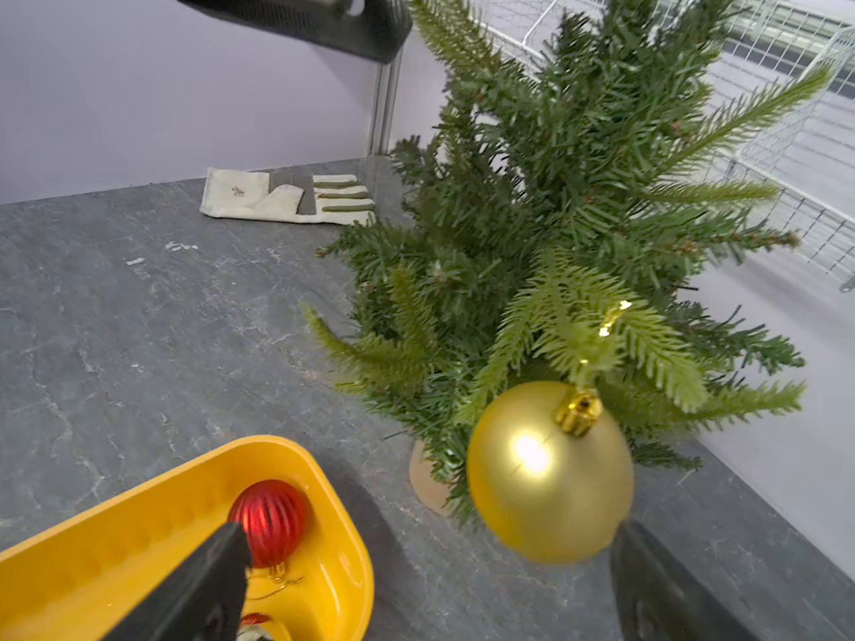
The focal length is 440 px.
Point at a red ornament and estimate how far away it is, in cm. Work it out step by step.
Position in the image: (271, 513)
Opposite edges: (255, 484), (290, 554)
Apparent size = √((290 - 255)² + (554 - 484)²) = 78 px
True size ≈ 5.4 cm
Distance = focal length × true size / apparent size = 440 × 5.4 / 78 = 30.5 cm
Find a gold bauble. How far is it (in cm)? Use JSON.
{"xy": [552, 482], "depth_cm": 13.3}
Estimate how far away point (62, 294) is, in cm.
48.5
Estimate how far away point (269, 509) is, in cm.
32.2
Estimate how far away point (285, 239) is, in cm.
63.9
